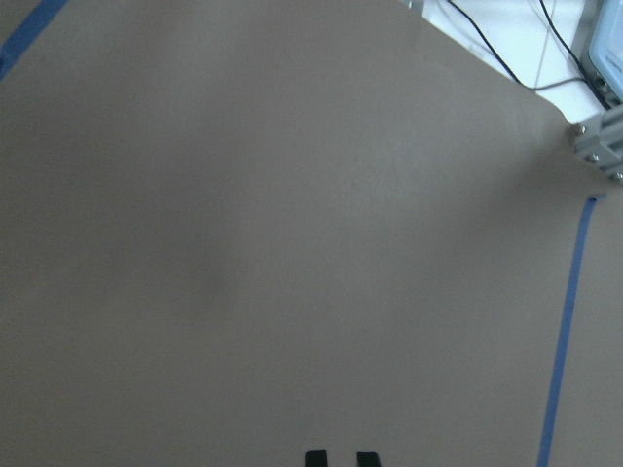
So how far away from us is the surface at x=453, y=52 in this picture? Report lengths in cm.
Approximately 35.7 cm.
what is distance between the surface at x=203, y=55 and the surface at x=30, y=239
Report lengths in cm.
Roughly 14.2 cm.
How far away does the surface at x=189, y=354 sit from the point where this was shot? Report lengths in cm.
I'd estimate 23.2 cm.
closer to camera: the surface at x=42, y=415 or the surface at x=203, y=55?
The surface at x=42, y=415 is the nearer one.
